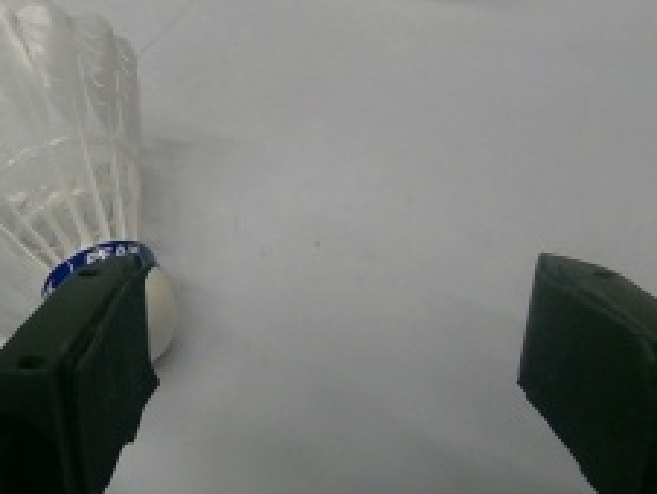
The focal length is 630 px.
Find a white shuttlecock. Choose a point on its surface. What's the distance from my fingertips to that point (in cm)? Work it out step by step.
Where the fingertips would meet: at (336, 318), depth ≈ 11.2 cm
White shuttlecock: at (13, 114), depth ≈ 13.6 cm
Ahead = object depth − fingertip depth = 13.6 − 11.2 = 2.4 cm
Right of the fingertips ≈ -6.8 cm
Down from the fingertips ≈ -4.3 cm
Distance = √(ahead² + right² + down²) = √(2.4² + (-6.8)² + (-4.3)²) = 8.4 cm
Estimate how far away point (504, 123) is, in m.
0.17
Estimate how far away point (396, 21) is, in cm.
21.2
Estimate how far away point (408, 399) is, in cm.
12.9
